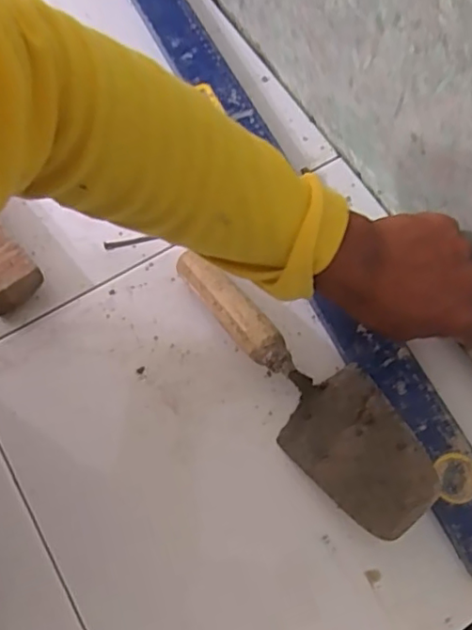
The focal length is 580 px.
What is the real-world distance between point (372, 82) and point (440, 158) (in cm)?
9.2

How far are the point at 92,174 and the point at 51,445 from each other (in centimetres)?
26.9

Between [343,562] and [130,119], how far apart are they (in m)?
0.343

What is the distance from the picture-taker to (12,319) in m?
0.543

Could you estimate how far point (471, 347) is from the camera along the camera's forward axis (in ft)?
1.542

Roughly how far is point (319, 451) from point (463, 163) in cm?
23.9

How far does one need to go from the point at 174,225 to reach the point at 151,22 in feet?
1.315

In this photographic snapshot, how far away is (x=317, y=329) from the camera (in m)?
0.515

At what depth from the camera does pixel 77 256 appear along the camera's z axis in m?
0.567

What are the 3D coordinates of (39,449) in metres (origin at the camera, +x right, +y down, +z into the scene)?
(-0.160, 0.113, 0.494)

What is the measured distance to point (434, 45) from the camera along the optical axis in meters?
0.385

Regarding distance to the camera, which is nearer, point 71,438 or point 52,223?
point 71,438

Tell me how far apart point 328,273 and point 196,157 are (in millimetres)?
109

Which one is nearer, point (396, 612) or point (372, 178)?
point (396, 612)

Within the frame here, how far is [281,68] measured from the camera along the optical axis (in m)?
0.613

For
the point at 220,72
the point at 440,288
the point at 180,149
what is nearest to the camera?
the point at 180,149

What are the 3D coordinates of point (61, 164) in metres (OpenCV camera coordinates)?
(-0.086, -0.074, 0.306)

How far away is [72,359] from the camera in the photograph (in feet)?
1.714

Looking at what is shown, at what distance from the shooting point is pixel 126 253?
561 millimetres

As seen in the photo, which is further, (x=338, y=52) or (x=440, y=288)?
(x=338, y=52)

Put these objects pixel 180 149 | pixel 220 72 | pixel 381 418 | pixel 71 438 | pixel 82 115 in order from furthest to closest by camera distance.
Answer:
pixel 220 72, pixel 71 438, pixel 381 418, pixel 180 149, pixel 82 115

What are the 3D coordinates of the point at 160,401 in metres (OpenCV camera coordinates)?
(-0.062, 0.075, 0.497)

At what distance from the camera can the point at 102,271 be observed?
0.555m
